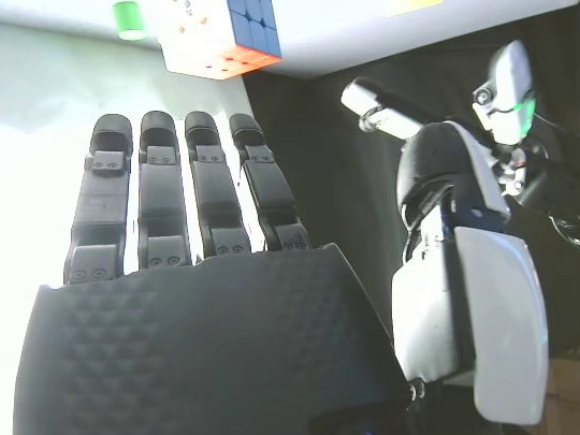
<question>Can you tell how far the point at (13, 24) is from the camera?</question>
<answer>That's 423 millimetres.</answer>
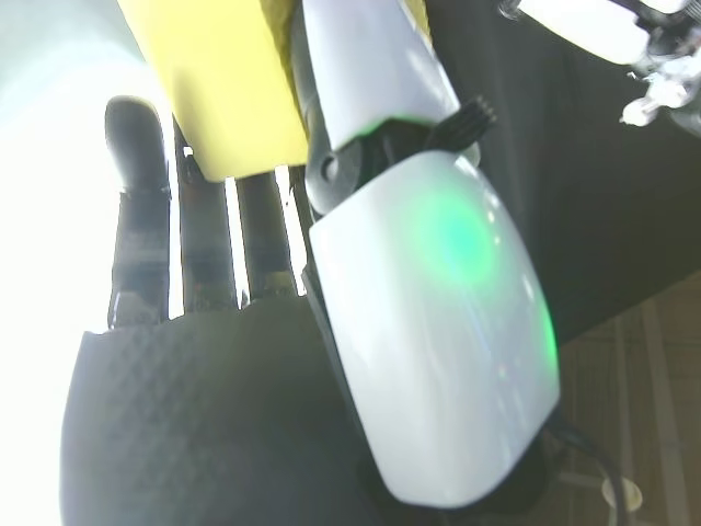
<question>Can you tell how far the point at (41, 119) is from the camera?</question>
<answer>That's 242 millimetres.</answer>
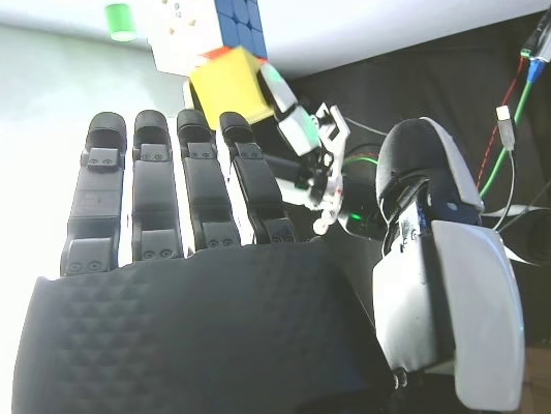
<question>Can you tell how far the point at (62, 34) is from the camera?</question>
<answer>That's 476 millimetres.</answer>
